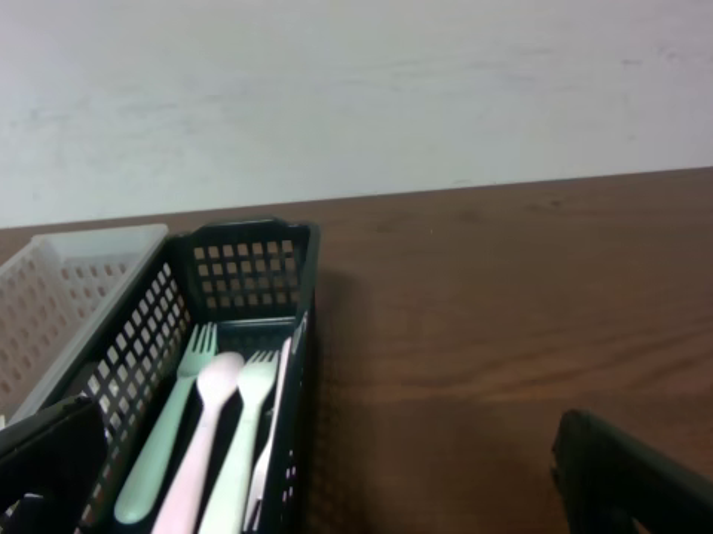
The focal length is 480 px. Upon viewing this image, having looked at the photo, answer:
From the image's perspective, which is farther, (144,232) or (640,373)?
(144,232)

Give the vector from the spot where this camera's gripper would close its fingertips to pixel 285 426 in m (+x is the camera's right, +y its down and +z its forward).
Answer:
(-0.024, 0.034, 0.110)

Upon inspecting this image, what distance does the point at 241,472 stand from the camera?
0.867 feet

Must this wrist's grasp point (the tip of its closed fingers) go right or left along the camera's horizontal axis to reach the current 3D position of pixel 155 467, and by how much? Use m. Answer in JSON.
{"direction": "left", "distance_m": 0.110}

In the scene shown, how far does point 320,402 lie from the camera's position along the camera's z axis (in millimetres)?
320

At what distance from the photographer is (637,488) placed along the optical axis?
0.073 m

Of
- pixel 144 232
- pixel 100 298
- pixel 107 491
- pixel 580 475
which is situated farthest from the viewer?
pixel 100 298

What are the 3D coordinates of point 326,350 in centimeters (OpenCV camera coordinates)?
(-2.3, 6.3, 36.4)

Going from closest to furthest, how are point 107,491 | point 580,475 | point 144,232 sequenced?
point 580,475
point 107,491
point 144,232

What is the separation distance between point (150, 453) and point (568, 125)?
1.777 feet

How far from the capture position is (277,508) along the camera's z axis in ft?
0.589

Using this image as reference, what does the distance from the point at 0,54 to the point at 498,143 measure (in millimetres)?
595

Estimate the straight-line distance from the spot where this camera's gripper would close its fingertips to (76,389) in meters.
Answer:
0.204

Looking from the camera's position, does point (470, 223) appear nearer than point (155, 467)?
No

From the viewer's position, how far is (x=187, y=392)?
32.1cm

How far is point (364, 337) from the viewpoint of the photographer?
14.73 inches

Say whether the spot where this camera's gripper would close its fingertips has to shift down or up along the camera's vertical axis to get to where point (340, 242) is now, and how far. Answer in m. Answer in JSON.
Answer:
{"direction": "up", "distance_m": 0.060}

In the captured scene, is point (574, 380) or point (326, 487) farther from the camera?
point (574, 380)

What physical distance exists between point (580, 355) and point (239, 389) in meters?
0.231

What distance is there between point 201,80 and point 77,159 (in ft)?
0.668

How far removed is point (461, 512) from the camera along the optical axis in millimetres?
248

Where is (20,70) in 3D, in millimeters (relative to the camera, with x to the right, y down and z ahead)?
(-399, -234, 542)

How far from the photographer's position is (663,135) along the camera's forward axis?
57.4cm

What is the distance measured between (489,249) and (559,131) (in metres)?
0.207

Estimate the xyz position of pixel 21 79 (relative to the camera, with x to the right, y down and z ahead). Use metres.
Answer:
(-0.402, -0.226, 0.547)

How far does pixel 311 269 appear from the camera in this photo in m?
0.320

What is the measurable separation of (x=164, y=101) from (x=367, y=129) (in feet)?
0.803
